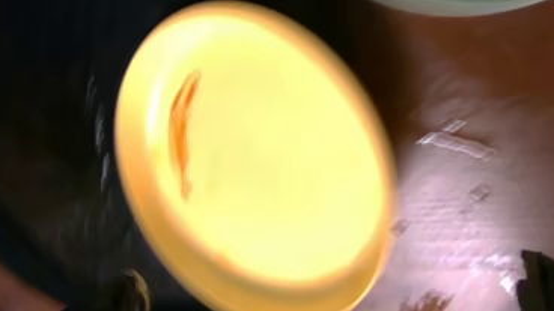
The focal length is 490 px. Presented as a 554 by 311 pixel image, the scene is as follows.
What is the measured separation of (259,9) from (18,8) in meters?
0.176

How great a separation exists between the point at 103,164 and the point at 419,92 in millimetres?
228

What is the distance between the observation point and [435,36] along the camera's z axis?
0.237 m

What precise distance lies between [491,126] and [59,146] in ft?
0.970

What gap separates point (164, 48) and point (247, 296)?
174 millimetres

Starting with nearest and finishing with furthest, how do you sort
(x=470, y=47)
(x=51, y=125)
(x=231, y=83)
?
(x=470, y=47), (x=231, y=83), (x=51, y=125)

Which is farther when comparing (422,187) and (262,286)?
(262,286)

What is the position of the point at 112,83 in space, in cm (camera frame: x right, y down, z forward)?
(-10.6, -4.8, 32.6)

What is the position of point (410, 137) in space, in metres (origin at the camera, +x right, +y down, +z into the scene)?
(0.073, -0.010, 0.262)

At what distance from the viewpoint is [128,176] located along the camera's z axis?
33.6 centimetres

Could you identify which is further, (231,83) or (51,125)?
(51,125)

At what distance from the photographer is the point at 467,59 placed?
0.235 metres

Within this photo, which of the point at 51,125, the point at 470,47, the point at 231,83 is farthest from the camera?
the point at 51,125

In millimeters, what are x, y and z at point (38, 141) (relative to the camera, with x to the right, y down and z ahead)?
(-175, -11, 376)

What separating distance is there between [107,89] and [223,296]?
0.527ft

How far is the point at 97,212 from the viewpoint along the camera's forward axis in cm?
38.0

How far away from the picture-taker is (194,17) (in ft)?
0.878

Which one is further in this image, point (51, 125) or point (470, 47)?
point (51, 125)

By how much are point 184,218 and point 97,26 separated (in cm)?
13.8

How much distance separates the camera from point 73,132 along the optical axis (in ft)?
1.176

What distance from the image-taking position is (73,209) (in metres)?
0.389

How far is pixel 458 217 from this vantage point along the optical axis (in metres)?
0.269

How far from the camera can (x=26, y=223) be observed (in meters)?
0.418
